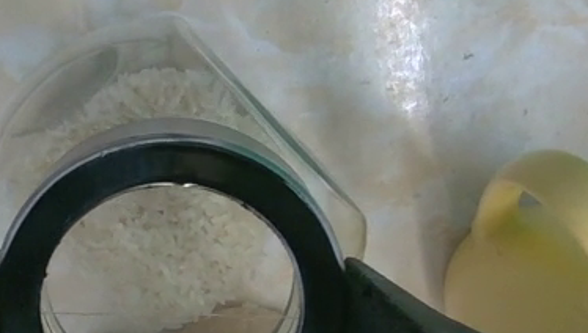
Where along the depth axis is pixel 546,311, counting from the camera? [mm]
191 mm.
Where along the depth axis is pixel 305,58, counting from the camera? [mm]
229 mm.
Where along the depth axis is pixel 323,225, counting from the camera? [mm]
128 mm.
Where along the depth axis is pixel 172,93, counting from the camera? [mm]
222 mm.
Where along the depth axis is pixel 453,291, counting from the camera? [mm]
248 mm.
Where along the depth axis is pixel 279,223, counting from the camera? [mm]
126 mm.
